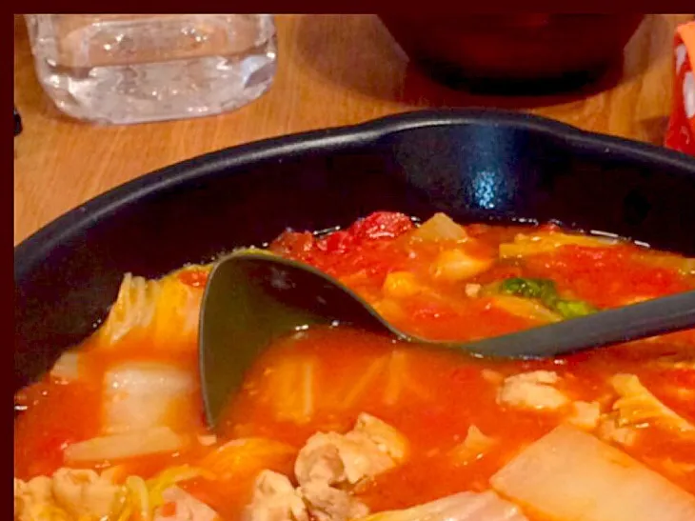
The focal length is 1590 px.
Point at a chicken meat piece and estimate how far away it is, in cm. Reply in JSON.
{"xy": [346, 469], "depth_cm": 43.8}
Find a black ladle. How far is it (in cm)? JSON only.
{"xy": [317, 298], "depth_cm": 49.4}
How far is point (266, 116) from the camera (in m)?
0.666
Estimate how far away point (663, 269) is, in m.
0.529
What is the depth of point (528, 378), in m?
0.472
